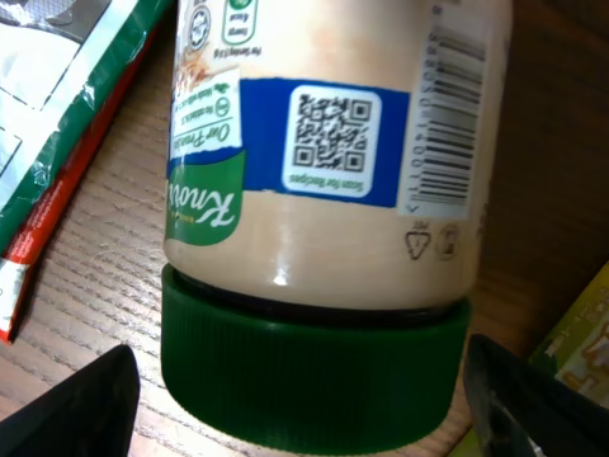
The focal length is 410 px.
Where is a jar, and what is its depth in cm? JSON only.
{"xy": [336, 103], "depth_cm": 5.7}
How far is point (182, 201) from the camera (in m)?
0.07
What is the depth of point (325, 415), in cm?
6.4
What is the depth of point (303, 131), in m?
0.06
